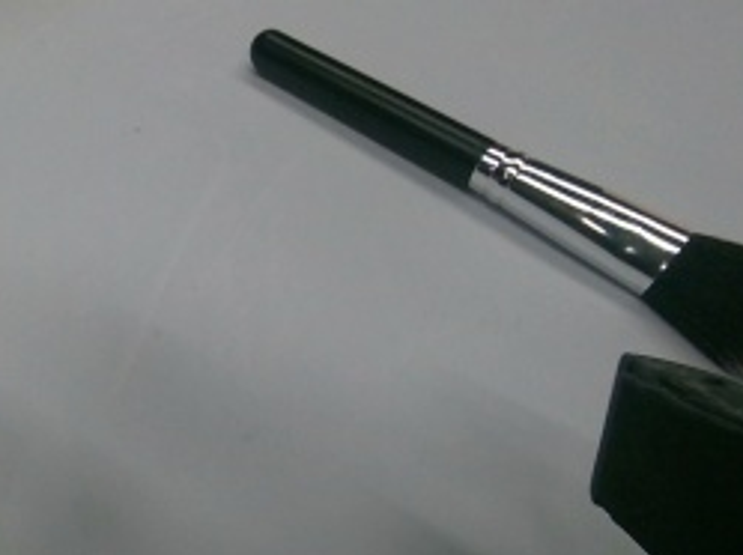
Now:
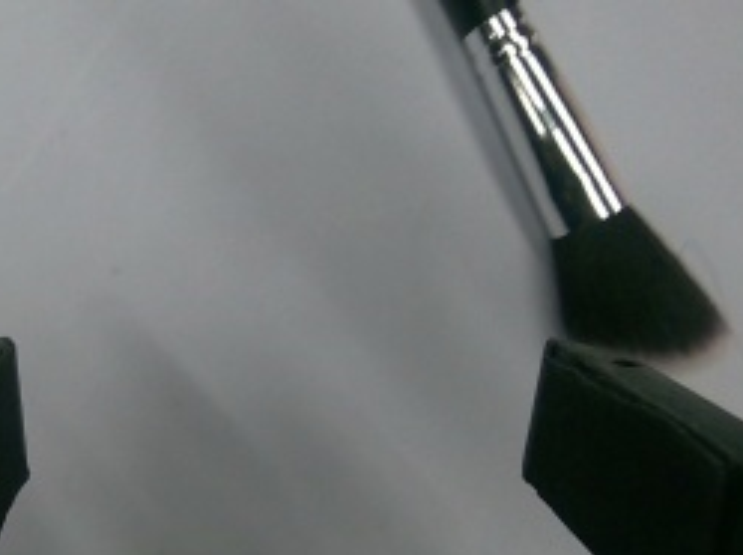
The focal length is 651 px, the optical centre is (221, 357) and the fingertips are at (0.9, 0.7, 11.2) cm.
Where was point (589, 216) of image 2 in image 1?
[662, 257]
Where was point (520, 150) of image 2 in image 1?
[566, 237]
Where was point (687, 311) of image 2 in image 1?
out of view
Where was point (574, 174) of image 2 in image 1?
[627, 231]
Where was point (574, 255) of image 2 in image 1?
[670, 297]
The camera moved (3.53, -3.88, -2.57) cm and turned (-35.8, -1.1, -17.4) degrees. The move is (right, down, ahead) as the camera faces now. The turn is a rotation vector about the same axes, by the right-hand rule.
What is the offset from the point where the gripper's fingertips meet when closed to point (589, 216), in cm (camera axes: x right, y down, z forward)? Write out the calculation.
Match in image 1: (662, 257)
Lens distortion: small
Without the rotation = (662, 257) rotated by (35.8, 1.1, 17.4) degrees = (893, -62)
Disparity in x = 893 - 589 = 304 px
Pixels from centre = 893 - 221 = 672 px
Depth = (focal length * move right - pixels from centre * move ahead) / disparity = (651 * 3.53 - 672 * (-2.57)) / 304 = (2298.03 - (-1727.04)) / 304 = 4025.07 / 304 = 13.2 cm
Right of the camera = (x - centre x) * depth / focal length = (589 - 221) * 13.2 / 651 = 7.5 cm
Down from the camera = (y - centre y) * depth / focal length = (216 - 357) * 13.2 / 651 = -2.9 cm
From the fingertips = (right, down, depth) - fingertips = (7.5, -2.9, 13.2) - (0.9, 0.7, 11.2) = (6.6, -3.6, 2.0) cm
Is that point where the fingertips would close? no
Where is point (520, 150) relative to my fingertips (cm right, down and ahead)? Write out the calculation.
Match in image 1: (566, 237)
Lens distortion: small
Without the rotation = (566, 237) rotated by (35.8, 1.1, 17.4) degrees = (803, -135)
Disparity in y = -135 - 150 = -285 px
Pixels from centre = -135 - 357 = -492 px
Depth = (focal length * move down - pixels from centre * move ahead) / disparity = (651 * (-3.88) - (-492) * (-2.57)) / (-285) = (-2525.88 - 1264.44) / (-285) = -3790.32 / (-285) = 13.3 cm
Right of the camera = (x - centre x) * depth / focal length = (520 - 221) * 13.3 / 651 = 6.1 cm
Down from the camera = (y - centre y) * depth / focal length = (150 - 357) * 13.3 / 651 = -4.2 cm
From the fingertips = (right, down, depth) - fingertips = (6.1, -4.2, 13.3) - (0.9, 0.7, 11.2) = (5.2, -4.9, 2.1) cm
Is that point where the fingertips would close? no
